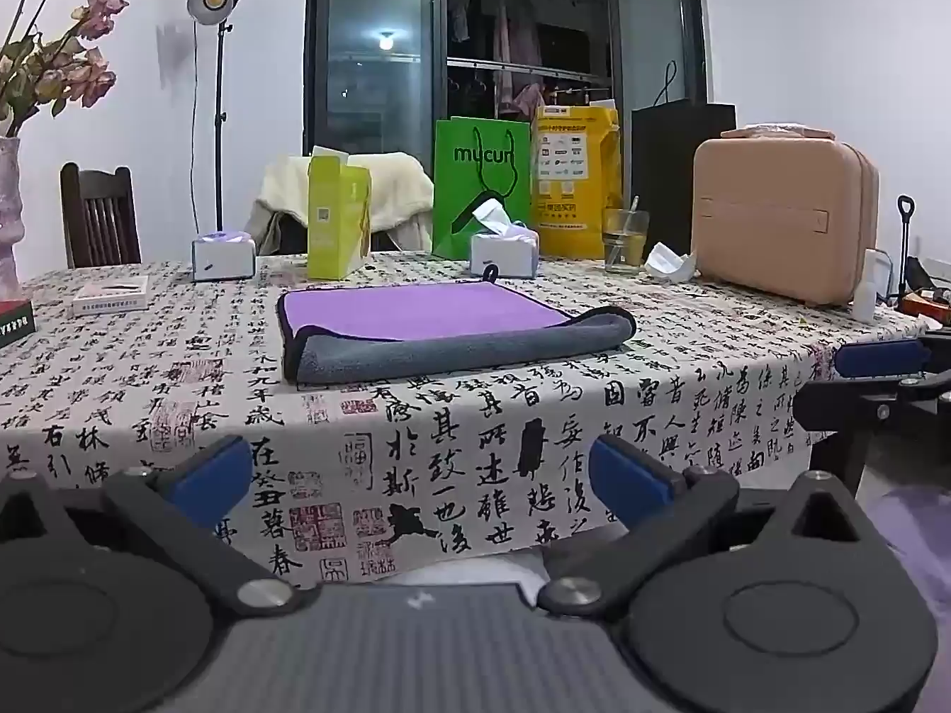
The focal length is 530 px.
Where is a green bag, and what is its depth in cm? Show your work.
Position in the image: (482, 184)
Edges: (435, 187), (530, 188)
Size in the image = √((530 - 435)² + (188 - 187)²) = 95 px
Actual size ≈ 18.6 cm
Depth = focal length × actual size / size in the image = 530 × 18.6 / 95 = 103.8 cm
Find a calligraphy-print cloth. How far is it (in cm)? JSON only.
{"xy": [496, 446], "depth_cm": 34.8}
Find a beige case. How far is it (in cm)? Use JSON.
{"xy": [786, 223], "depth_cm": 62.2}
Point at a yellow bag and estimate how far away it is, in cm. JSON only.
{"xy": [574, 177], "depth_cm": 100.6}
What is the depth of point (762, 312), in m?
0.584
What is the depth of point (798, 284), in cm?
61.4
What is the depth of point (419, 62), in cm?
240.8
